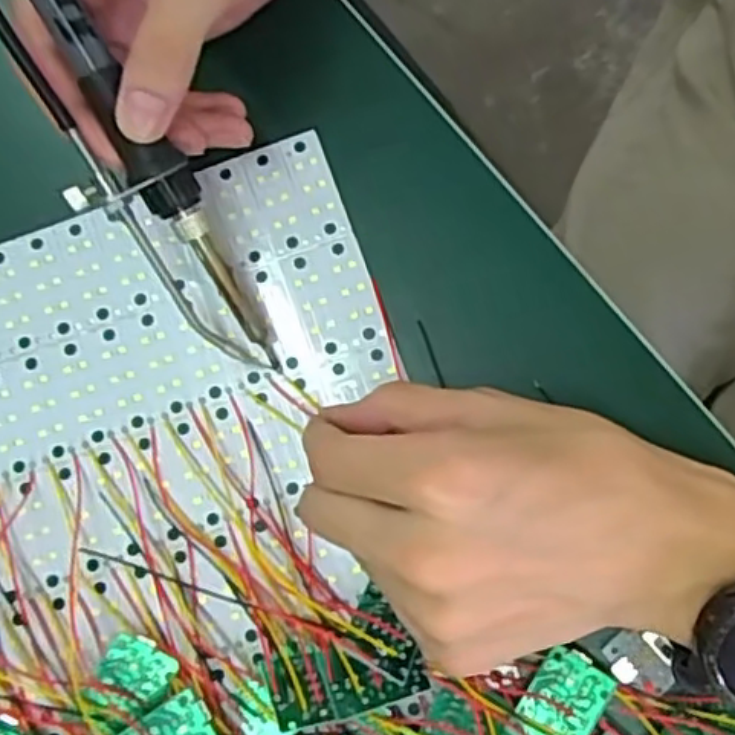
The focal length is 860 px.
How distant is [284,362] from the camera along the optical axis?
0.341 meters

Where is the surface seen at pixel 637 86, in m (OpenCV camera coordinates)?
(0.182, -0.188, 0.552)

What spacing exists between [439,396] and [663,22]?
401 millimetres

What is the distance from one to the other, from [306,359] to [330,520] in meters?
0.086

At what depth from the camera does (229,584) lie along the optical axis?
1.081 feet

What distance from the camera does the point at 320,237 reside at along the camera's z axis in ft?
1.138

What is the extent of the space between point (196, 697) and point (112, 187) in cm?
18.1

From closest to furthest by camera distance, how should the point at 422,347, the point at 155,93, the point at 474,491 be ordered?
the point at 474,491 < the point at 155,93 < the point at 422,347

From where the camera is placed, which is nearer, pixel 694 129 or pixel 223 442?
pixel 223 442

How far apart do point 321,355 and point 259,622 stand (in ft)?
0.335

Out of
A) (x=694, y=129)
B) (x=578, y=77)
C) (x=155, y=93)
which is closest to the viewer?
(x=155, y=93)

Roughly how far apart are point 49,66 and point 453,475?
0.199 meters

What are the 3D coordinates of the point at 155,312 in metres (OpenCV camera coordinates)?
(-0.082, -0.022, 0.353)

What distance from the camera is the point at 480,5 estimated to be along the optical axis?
46.81 inches

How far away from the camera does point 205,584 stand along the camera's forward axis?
33.1cm

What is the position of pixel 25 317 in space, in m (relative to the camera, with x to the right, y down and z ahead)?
(-0.132, -0.020, 0.360)

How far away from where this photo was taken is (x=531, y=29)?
1.111 metres

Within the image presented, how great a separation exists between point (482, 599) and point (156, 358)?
169 mm

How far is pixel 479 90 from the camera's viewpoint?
1.126 m

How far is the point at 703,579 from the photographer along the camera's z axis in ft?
0.832

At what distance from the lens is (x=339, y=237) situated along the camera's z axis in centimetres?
34.6

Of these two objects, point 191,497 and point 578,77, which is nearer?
point 191,497

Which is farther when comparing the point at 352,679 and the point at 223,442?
the point at 223,442
